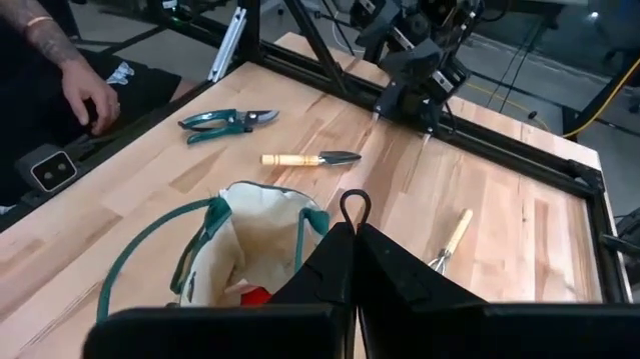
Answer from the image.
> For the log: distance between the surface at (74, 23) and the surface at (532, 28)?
~3.876 meters
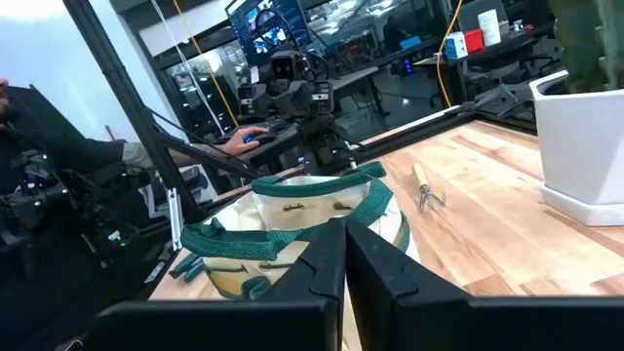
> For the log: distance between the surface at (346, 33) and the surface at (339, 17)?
~0.194 meters
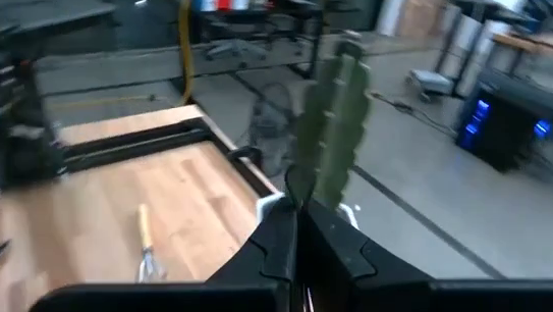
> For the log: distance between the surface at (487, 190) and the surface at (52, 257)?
~2.433 meters
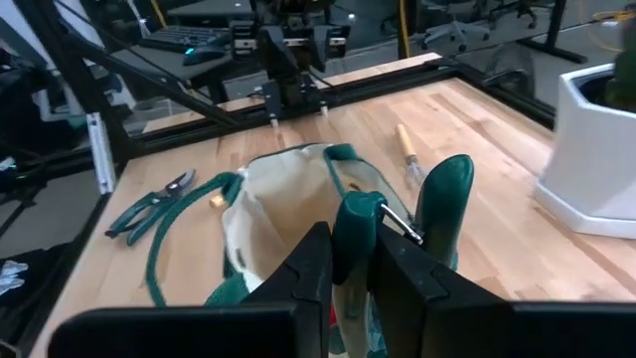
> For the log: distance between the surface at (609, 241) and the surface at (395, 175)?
~0.252 meters
